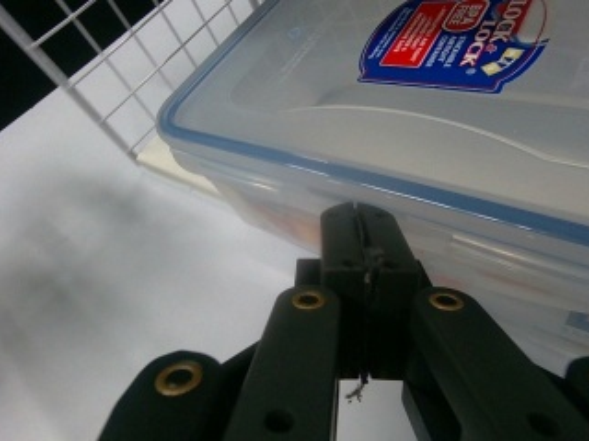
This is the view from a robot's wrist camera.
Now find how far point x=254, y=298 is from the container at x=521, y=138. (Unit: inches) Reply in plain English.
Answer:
My estimate is 5.3in.
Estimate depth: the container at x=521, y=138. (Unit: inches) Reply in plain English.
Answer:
About 3.7in.
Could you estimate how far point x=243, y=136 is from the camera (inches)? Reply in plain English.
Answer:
That's 5.4in.
